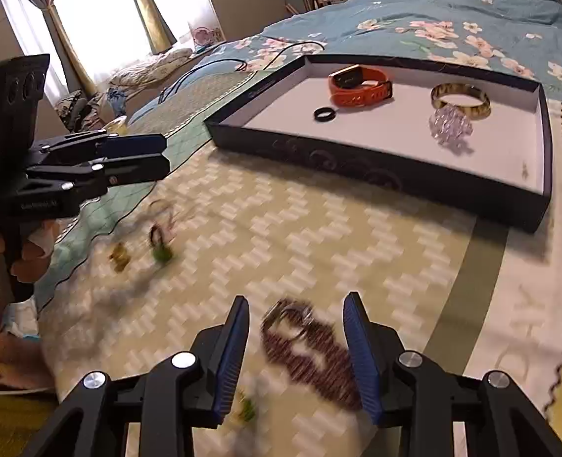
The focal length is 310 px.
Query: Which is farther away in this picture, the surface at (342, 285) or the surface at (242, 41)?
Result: My answer is the surface at (242, 41).
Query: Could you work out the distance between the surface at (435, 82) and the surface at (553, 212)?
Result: The distance is about 20.0 cm.
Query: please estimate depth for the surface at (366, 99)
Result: The depth is 27.5 cm.
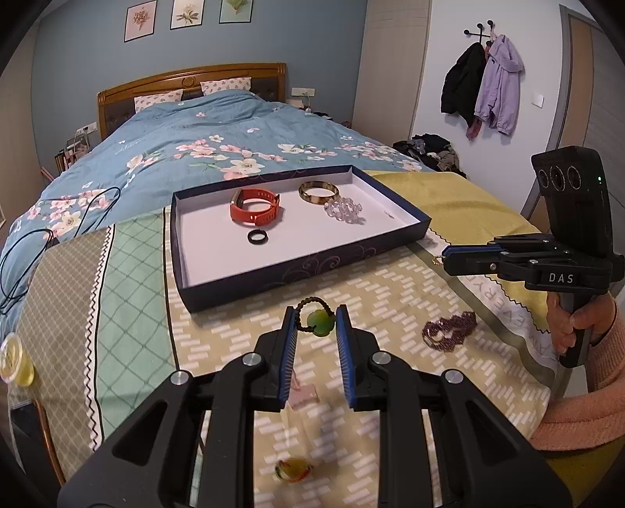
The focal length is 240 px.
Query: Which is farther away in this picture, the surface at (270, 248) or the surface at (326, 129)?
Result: My answer is the surface at (326, 129).
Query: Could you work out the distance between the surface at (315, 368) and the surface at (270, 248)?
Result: The distance is about 14.2 cm.
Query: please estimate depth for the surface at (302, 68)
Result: The depth is 192.3 cm.
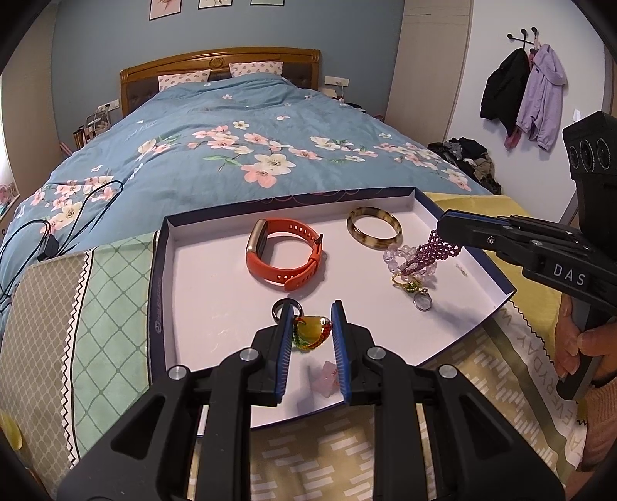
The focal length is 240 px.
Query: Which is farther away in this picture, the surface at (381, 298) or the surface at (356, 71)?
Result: My answer is the surface at (356, 71).
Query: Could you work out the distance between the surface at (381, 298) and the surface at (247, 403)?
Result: The distance is about 15.2 cm.
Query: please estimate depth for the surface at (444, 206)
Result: The depth is 31.3 cm.
